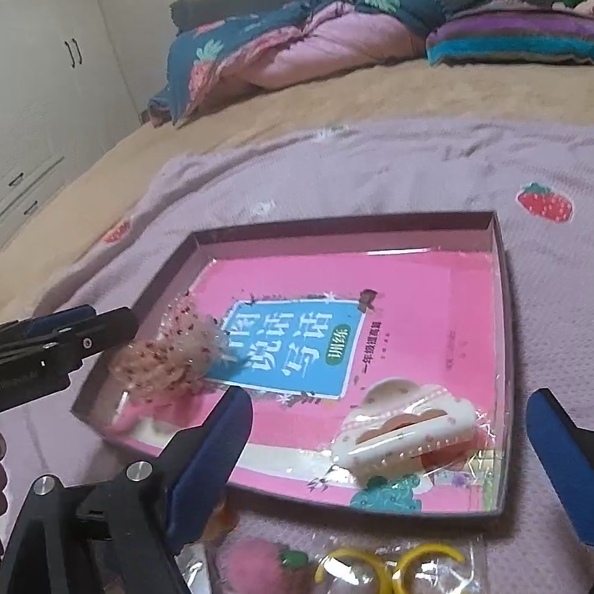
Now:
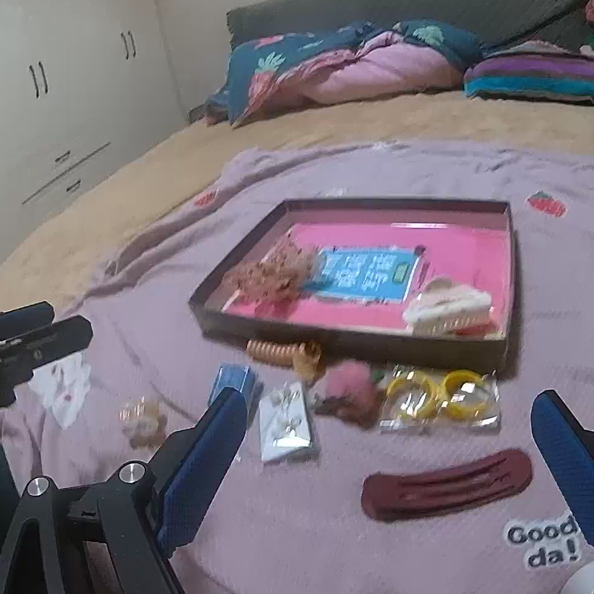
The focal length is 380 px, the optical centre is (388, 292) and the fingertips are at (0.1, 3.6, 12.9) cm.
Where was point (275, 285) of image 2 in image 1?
[165, 381]
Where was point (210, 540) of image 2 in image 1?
out of view
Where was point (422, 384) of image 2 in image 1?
[373, 561]
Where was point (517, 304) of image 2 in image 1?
[515, 388]
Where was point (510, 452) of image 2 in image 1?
out of view
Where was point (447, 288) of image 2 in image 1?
[402, 394]
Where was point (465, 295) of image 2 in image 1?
[432, 407]
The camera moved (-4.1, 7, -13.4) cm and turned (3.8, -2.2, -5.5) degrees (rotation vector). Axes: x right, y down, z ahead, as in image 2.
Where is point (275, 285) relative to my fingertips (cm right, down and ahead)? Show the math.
In image 1: (165, 381)
Lens distortion: too large to triangulate
Depth by eye ≈ 36.9 cm
Right of the camera ≈ -11.4 cm
Down from the camera ≈ -0.7 cm
From the fingertips = (right, down, depth) − fingertips = (-11.4, -0.7, 36.9) − (0.1, 3.6, 12.9) = (-11.5, -4.3, 24.0) cm
Would the fingertips close on that exact spot? no
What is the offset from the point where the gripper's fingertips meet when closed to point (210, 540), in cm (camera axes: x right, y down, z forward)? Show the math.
In image 1: out of view, so can't triangulate
Depth by eye ≈ 19.1 cm
Right of the camera ≈ -11.8 cm
Down from the camera ≈ 16.5 cm
From the fingertips = (right, down, depth) − fingertips = (-11.8, 16.5, 19.1) − (0.1, 3.6, 12.9) = (-11.9, 12.9, 6.2) cm
Would the fingertips close on that exact spot? no
